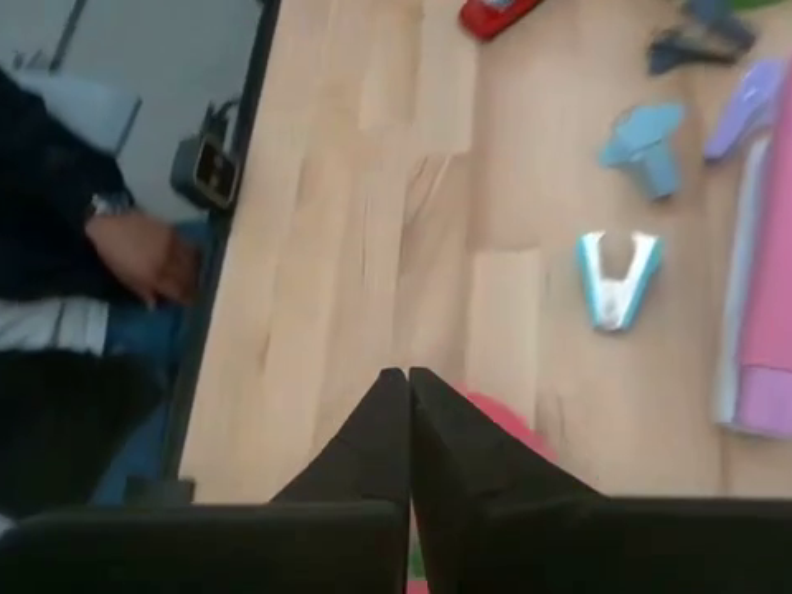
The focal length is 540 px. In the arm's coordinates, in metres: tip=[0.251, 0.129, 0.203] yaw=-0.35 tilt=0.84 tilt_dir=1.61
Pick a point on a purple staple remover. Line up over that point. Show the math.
Purple staple remover: pixel (748, 114)
Spot straight below the gripper: (528, 475)
Error right in the image ~ 0.139 m
Error up in the image ~ 0.179 m
Image right, in the arm's axes = (cos(yaw), sin(yaw)) = (cos(-0.35), sin(-0.35)) = (0.939, -0.343)
Image up, in the arm's axes = (-sin(yaw), cos(yaw)) = (0.343, 0.939)
Move = error right * image right + error up * image up = 0.139 * (0.939, -0.343) + 0.179 * (0.343, 0.939) = (0.192, 0.120) m
New position = tip + move = (0.251, 0.129) + (0.192, 0.120) = (0.443, 0.249) m
Length of the move = sqrt(0.192**2 + 0.120**2) = 0.226 m
Already lined up (within 0.02 m)? 0.226 >= 0.02, so no
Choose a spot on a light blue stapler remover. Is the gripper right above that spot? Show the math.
Light blue stapler remover: pixel (637, 150)
Spot straight below the gripper: (528, 475)
Error right in the image ~ 0.084 m
Error up in the image ~ 0.168 m
Image right, in the arm's axes = (cos(yaw), sin(yaw)) = (cos(-0.35), sin(-0.35)) = (0.939, -0.343)
Image up, in the arm's axes = (-sin(yaw), cos(yaw)) = (0.343, 0.939)
Move = error right * image right + error up * image up = 0.084 * (0.939, -0.343) + 0.168 * (0.343, 0.939) = (0.137, 0.129) m
New position = tip + move = (0.251, 0.129) + (0.137, 0.129) = (0.388, 0.258) m
Length of the move = sqrt(0.137**2 + 0.129**2) = 0.188 m
Lined up (within 0.02 m)? 0.188 >= 0.02, so no
